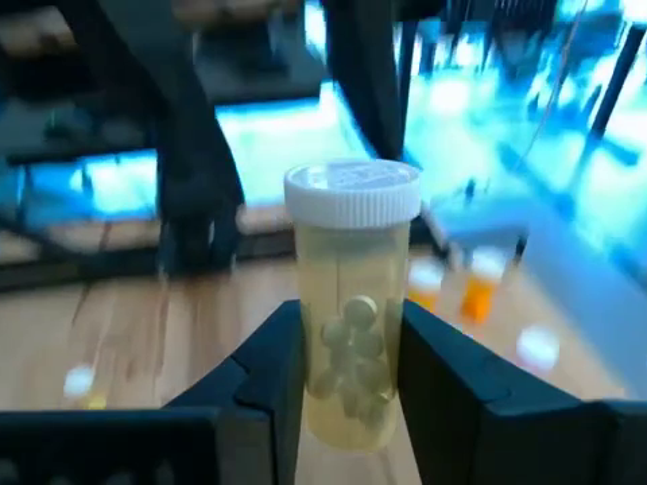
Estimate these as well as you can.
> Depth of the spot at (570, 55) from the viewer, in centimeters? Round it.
around 315cm
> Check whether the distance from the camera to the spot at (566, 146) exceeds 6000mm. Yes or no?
no
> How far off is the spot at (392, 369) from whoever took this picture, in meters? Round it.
around 0.10m
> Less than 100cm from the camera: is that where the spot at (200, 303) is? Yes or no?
yes
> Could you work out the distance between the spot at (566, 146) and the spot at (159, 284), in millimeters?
around 2941mm
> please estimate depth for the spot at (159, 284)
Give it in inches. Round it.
around 26in
